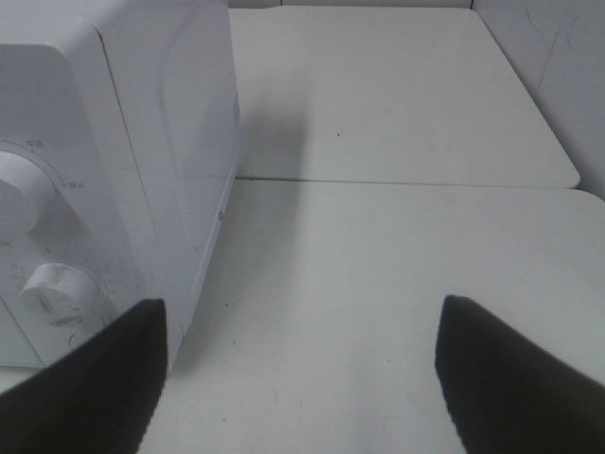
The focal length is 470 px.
From the look of it, the surface at (580, 28) is 55 centimeters from the camera.
Between the surface at (95, 180) and the surface at (382, 373), the one closer to the camera is the surface at (95, 180).
The z-distance from the camera to the surface at (211, 286) is 41 centimeters.
The camera is separated from the surface at (143, 207) by 27 centimeters.
The camera sees the surface at (177, 386) at a depth of 34 centimeters.
The camera depth at the surface at (107, 37) is 22 centimeters.
Between the surface at (143, 207) and the surface at (382, 373), the distance is 21 centimeters.
